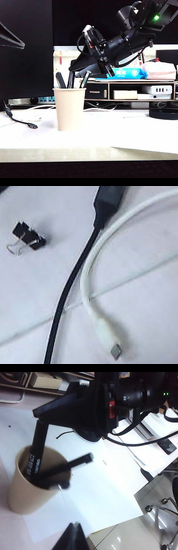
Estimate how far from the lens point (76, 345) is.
It's 10.9 in away.
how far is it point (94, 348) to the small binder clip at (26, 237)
Roughly 4.8 in in a straight line.
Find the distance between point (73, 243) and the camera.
13.3 in, roughly.
